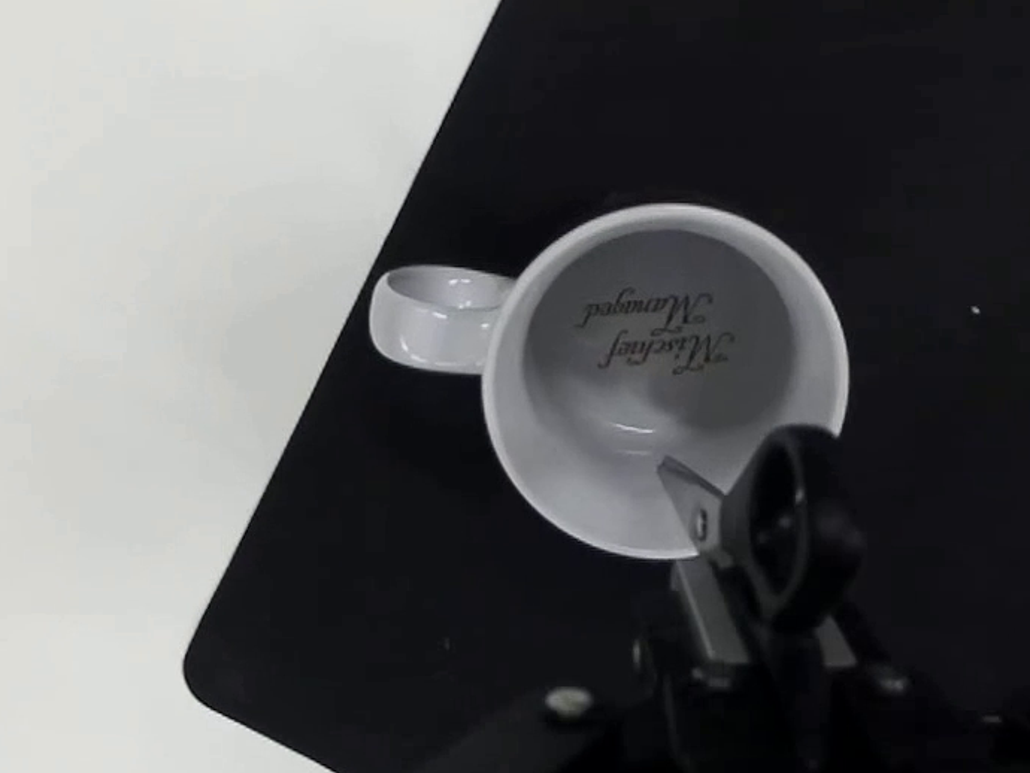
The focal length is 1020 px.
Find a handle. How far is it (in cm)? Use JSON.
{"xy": [420, 330], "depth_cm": 26.4}
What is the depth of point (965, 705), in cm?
38.2
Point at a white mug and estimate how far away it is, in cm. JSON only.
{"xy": [659, 348], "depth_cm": 33.6}
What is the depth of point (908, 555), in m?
0.363
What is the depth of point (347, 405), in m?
0.359
